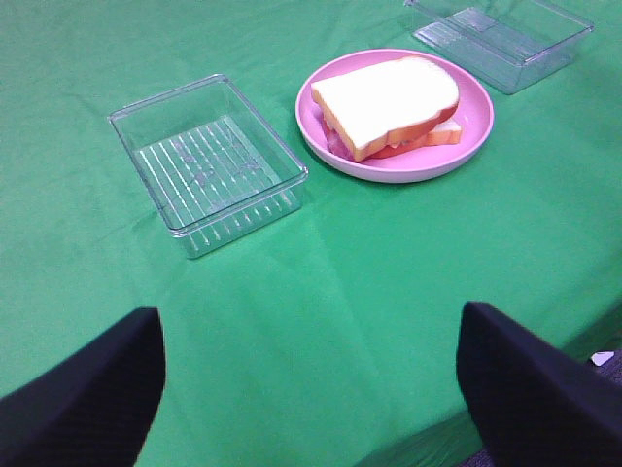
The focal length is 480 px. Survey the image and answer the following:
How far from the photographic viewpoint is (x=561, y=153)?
0.508 metres

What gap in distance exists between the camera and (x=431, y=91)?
50.2cm

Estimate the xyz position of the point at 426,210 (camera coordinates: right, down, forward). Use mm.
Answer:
(113, -2, 464)

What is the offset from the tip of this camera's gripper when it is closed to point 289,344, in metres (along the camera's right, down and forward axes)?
(-0.016, 0.073, 0.259)

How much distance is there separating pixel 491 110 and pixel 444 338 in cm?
25.8

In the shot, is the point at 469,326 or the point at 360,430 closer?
the point at 469,326

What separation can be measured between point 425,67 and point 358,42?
0.162m

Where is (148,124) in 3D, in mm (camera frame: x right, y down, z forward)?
(-174, -96, 523)

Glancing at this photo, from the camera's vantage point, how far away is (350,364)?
368mm

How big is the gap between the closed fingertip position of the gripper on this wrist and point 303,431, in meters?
0.249

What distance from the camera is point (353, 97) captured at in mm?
502

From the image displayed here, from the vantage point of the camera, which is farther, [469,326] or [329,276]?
[329,276]

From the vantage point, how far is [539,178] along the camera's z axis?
19.15 inches

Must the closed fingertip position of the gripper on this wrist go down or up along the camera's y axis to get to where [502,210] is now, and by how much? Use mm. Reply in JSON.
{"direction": "up", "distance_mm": 33}

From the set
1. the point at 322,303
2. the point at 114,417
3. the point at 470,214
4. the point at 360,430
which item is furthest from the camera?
the point at 470,214

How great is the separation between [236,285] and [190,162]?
0.167 m

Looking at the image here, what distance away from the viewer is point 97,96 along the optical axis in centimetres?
60.0

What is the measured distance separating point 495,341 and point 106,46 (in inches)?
27.88

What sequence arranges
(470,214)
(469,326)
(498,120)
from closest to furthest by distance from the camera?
1. (469,326)
2. (470,214)
3. (498,120)

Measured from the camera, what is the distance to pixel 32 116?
0.580 metres

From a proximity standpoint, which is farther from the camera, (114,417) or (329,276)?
(329,276)

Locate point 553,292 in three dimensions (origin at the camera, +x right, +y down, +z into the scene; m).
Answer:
(0.204, 0.067, 0.403)

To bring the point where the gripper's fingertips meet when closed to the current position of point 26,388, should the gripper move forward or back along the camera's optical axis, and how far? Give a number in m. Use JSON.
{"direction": "back", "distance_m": 0.039}

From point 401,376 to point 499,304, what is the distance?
10.5 cm

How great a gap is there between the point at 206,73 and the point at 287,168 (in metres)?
0.238

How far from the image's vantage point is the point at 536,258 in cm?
42.5

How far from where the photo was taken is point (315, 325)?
1.278 ft
